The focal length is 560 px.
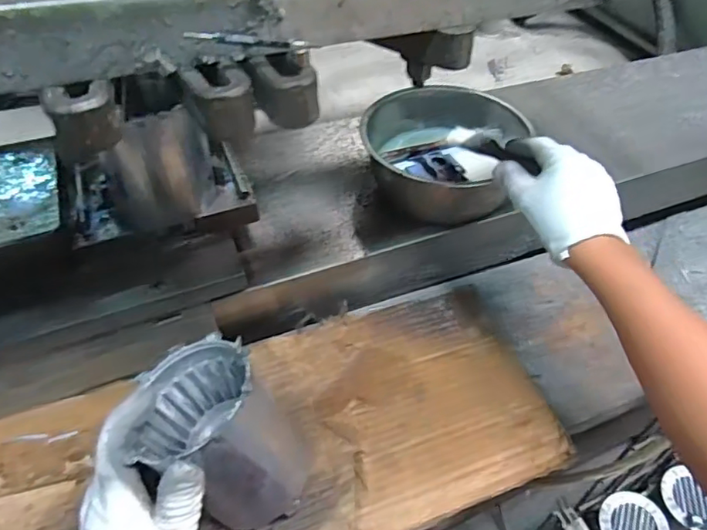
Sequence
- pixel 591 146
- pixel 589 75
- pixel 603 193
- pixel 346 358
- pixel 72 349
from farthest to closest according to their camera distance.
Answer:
pixel 589 75, pixel 591 146, pixel 346 358, pixel 72 349, pixel 603 193

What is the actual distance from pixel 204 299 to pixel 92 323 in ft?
0.289

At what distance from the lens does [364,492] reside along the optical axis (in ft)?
1.494

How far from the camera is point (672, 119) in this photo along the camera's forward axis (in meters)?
0.699

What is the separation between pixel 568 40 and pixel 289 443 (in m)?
1.107

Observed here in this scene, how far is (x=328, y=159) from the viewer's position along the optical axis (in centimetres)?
68.8

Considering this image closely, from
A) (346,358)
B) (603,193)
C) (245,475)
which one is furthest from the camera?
(346,358)

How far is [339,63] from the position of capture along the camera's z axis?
0.938 m

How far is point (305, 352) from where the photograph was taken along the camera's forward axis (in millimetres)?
557

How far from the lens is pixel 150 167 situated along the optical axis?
1.582 ft

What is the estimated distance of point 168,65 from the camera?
11.67 inches

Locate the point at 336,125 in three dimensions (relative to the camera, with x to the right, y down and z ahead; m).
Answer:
(-0.021, -0.181, 0.720)

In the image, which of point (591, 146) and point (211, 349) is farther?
point (591, 146)

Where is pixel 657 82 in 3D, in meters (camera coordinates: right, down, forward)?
(0.460, -0.276, 0.788)

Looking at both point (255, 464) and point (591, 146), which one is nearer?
point (255, 464)

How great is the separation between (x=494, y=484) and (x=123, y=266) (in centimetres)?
38.3

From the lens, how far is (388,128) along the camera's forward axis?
621mm

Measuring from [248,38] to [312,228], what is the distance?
12.95 inches

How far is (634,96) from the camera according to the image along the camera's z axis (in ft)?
2.462

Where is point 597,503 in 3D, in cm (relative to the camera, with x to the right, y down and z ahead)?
(32.4, 31.6, 72.8)

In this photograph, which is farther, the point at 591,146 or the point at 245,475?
the point at 591,146

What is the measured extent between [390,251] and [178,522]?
1.049ft

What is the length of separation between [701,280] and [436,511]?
0.491 metres
